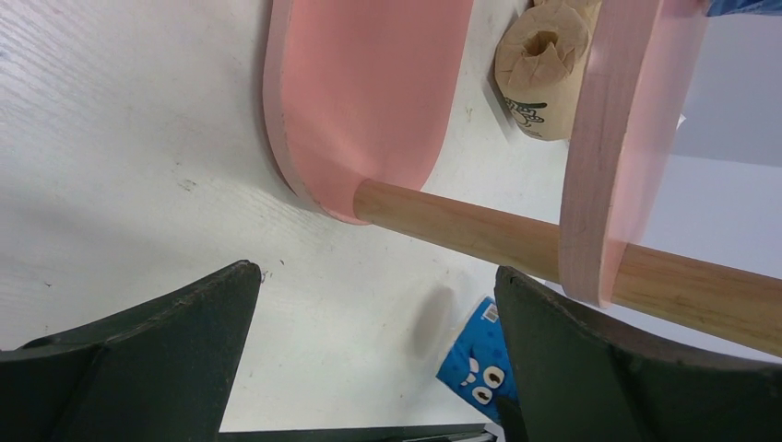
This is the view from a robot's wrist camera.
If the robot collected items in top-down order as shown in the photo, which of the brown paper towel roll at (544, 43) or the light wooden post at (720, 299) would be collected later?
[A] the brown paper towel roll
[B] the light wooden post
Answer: [B]
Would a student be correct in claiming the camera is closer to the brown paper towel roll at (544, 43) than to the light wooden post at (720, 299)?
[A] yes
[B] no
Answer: [B]
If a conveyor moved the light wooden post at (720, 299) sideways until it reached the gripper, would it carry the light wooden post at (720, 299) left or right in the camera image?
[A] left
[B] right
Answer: [A]
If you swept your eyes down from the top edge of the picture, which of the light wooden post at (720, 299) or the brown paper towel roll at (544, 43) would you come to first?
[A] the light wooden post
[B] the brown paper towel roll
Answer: [B]
